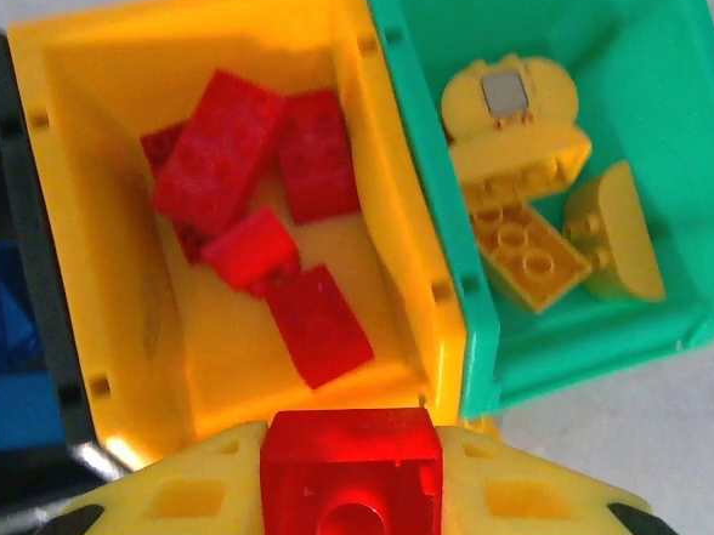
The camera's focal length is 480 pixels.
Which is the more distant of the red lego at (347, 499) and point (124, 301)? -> The farther one is point (124, 301).
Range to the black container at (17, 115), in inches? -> Depth: 6.0 inches.
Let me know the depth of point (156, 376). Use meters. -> Estimated at 0.176 meters.
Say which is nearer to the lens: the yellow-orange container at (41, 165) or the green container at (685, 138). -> The yellow-orange container.
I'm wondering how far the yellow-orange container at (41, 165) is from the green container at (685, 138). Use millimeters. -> approx 237 millimeters
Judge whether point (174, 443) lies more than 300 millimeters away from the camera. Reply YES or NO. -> NO.
